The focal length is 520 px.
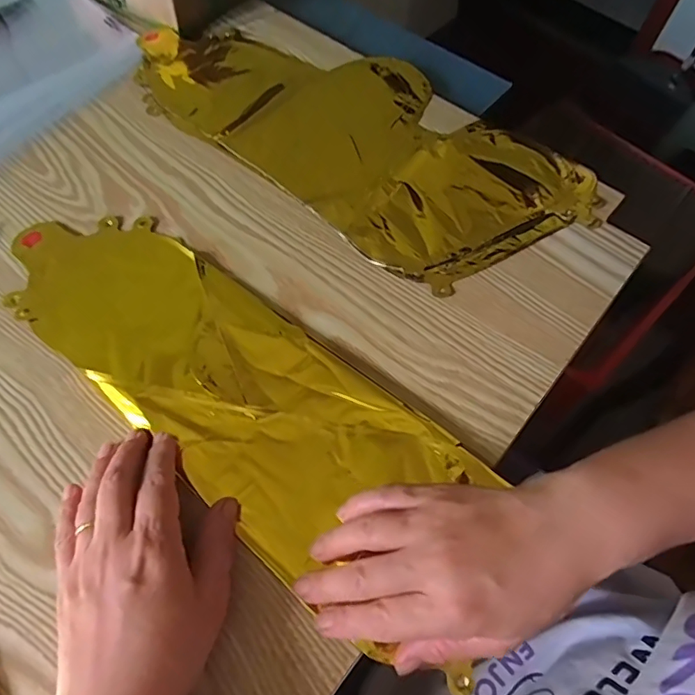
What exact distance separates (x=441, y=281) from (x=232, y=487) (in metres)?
0.22

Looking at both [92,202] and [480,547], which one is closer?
[480,547]

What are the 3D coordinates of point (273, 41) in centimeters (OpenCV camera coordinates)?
(-8.0, -32.9, 55.8)

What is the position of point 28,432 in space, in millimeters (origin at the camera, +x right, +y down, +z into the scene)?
(-209, 55, 340)

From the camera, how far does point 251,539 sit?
31.1 centimetres

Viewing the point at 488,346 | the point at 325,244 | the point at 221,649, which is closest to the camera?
the point at 221,649

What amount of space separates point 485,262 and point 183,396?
25.5 centimetres

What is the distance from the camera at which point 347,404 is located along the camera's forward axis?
349 millimetres

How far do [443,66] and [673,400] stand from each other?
24.47 inches

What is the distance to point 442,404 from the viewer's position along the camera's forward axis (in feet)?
1.18

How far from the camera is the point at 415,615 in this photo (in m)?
0.25

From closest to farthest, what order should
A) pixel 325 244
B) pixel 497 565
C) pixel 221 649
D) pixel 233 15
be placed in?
pixel 497 565, pixel 221 649, pixel 325 244, pixel 233 15

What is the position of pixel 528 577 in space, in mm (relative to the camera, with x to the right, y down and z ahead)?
(86, 110, 247)

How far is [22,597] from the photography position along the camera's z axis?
0.29m

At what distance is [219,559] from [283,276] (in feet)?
0.70

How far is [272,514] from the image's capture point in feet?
1.05

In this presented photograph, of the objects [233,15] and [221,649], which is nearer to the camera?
[221,649]

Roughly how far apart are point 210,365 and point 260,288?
0.08 m

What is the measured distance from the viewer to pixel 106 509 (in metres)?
0.28

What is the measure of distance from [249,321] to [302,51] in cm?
35.0

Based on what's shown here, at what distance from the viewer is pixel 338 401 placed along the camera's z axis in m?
0.35

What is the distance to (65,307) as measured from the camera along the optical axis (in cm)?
38.4

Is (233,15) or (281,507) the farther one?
(233,15)
